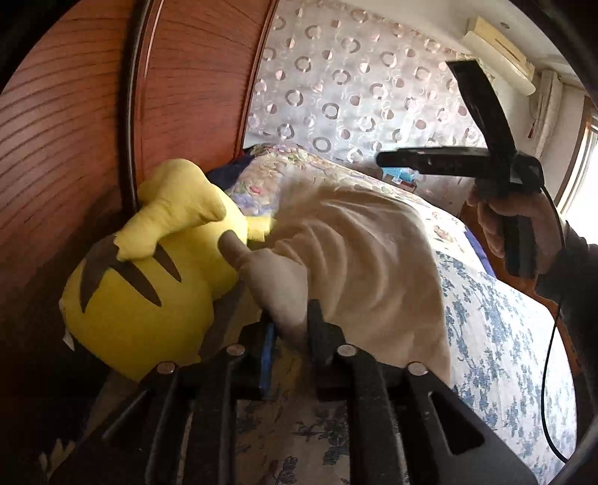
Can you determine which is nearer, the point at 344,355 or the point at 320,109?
the point at 344,355

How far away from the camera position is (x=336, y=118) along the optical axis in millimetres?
1599

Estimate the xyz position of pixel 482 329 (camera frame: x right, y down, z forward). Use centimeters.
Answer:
(21.8, 9.0, 18.7)

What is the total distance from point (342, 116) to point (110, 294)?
1882mm

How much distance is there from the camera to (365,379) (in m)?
0.061

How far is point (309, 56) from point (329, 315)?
192.0 cm

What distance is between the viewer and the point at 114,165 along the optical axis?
354 mm

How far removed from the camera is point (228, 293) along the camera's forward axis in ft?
1.345

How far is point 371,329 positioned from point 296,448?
0.282ft

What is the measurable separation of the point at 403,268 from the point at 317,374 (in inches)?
5.55

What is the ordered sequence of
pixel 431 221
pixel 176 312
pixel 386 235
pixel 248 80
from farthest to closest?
pixel 431 221, pixel 248 80, pixel 176 312, pixel 386 235

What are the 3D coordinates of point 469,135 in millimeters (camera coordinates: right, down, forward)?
(1540, -1010, 1384)

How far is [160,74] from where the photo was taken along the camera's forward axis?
32.6cm

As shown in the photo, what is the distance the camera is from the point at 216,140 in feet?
2.477

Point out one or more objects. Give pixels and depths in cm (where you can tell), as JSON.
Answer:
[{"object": "blue floral cover", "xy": [504, 335]}, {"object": "circle-patterned curtain", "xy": [355, 82], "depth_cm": 137.9}, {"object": "yellow plush toy", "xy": [142, 291], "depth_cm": 22.4}, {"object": "small cream garment", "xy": [358, 246], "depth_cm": 18.4}, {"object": "wooden headboard", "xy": [75, 130]}]

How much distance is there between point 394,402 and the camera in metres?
0.062

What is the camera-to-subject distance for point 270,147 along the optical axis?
1106 millimetres

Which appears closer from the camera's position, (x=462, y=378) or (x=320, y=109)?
(x=462, y=378)
